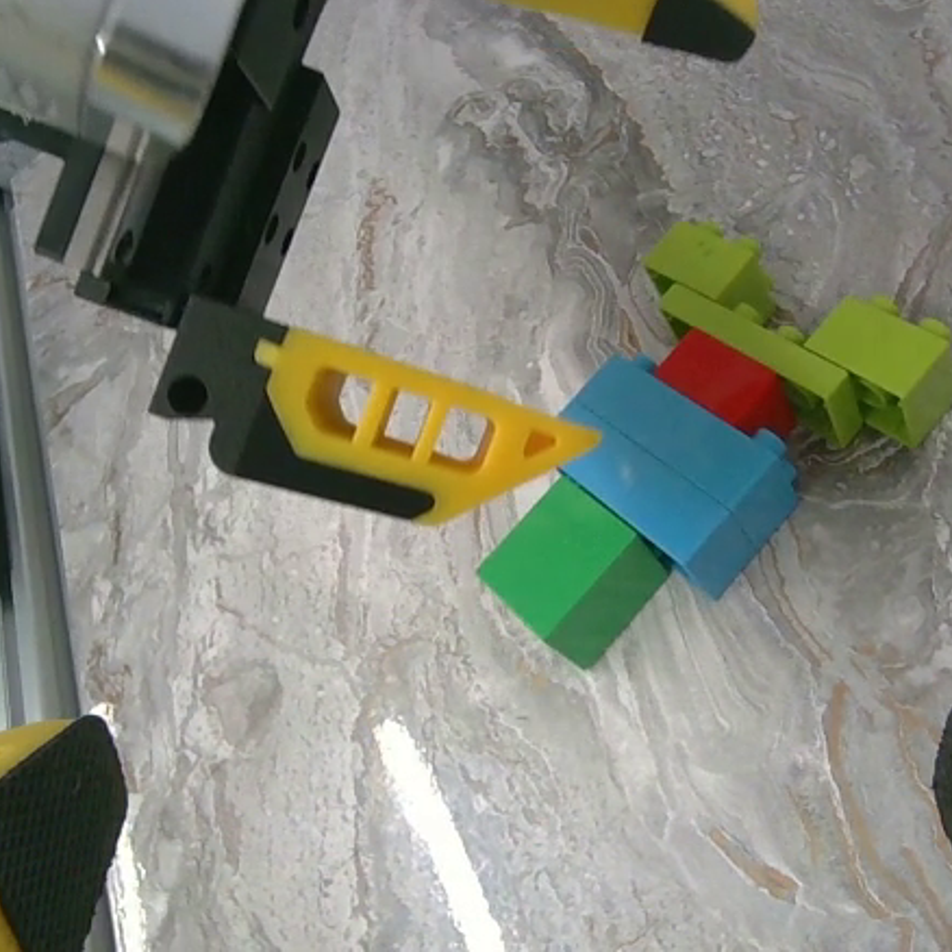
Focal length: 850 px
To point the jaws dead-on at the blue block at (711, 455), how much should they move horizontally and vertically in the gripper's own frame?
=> right by 51 millimeters / down by 31 millimeters
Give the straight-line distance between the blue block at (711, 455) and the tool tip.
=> 147 millimeters
